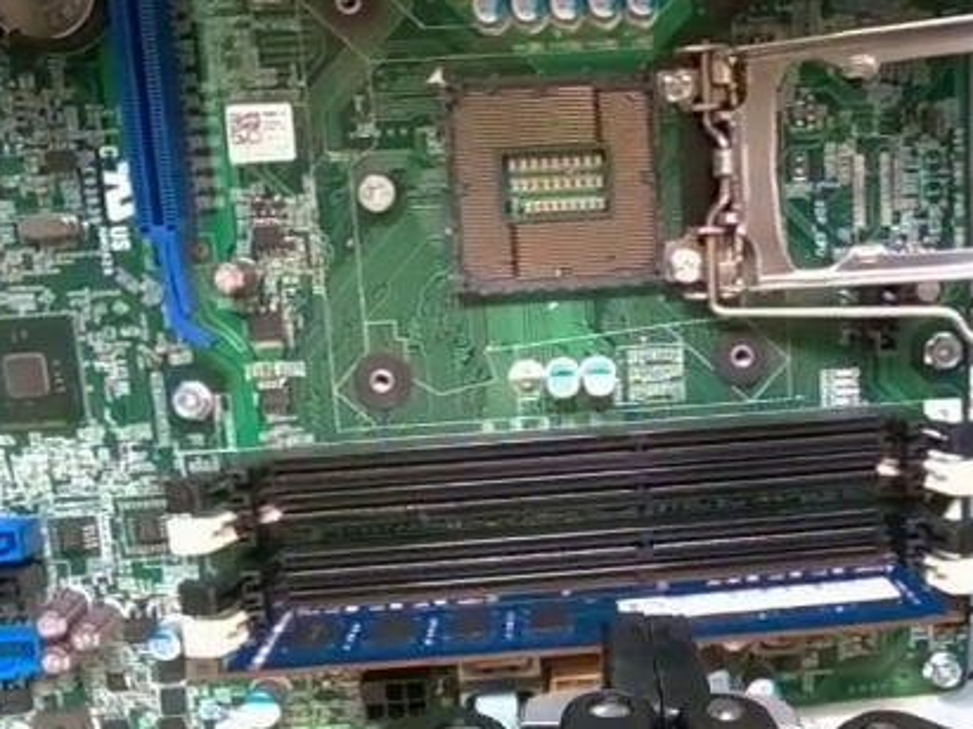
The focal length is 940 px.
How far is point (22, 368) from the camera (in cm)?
18.7
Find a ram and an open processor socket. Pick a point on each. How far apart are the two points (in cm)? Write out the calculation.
Ram: at (434, 633), depth ≈ 17.8 cm
Open processor socket: at (552, 183), depth ≈ 18.8 cm
Gap in the image plane ≈ 9.1 cm
Depth gap = 18.8 - 17.8 = 1.0 cm
Total distance = sqrt(gap in the image plane^2 + depth gap^2) = sqrt(9.1^2 + 1.0^2) = 9.2 cm
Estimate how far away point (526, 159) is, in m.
0.187
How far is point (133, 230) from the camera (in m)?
0.185
